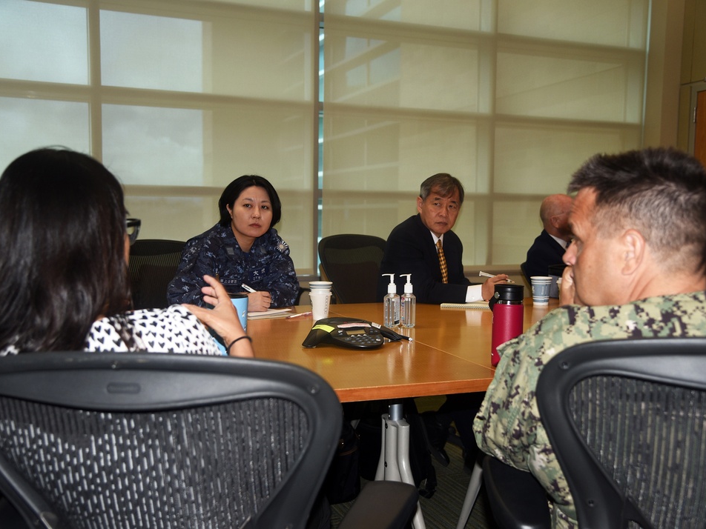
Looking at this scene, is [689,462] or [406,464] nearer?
[689,462]

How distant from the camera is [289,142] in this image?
5.13 m

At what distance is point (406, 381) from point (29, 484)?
0.90 meters

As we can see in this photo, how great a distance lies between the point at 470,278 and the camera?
5.70m

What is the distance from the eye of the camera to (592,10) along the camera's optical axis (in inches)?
238

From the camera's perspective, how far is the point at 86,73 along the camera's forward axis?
459cm

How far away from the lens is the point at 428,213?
3.48 m

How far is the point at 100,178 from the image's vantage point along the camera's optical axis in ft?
3.28

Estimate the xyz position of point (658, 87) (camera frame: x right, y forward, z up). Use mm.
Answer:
(2997, 6168, 1744)

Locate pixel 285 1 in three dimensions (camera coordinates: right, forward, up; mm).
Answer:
(-547, 5067, 2119)

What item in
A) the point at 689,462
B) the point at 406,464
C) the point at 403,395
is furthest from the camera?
the point at 406,464

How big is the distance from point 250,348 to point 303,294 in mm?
4066

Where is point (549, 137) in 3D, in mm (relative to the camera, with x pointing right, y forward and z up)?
(1862, 5963, 1207)

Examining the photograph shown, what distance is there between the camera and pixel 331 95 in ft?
17.1

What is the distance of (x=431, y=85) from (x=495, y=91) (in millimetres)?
633

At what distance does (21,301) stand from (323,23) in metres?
4.72

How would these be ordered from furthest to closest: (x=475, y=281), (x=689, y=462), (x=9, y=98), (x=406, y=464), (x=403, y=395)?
1. (x=475, y=281)
2. (x=9, y=98)
3. (x=406, y=464)
4. (x=403, y=395)
5. (x=689, y=462)

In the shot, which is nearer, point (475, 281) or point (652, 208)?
point (652, 208)

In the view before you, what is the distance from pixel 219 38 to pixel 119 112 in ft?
3.17

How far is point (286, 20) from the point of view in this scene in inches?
200

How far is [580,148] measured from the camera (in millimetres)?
6087

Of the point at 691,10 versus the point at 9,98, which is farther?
the point at 691,10

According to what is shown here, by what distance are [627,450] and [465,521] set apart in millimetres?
1377
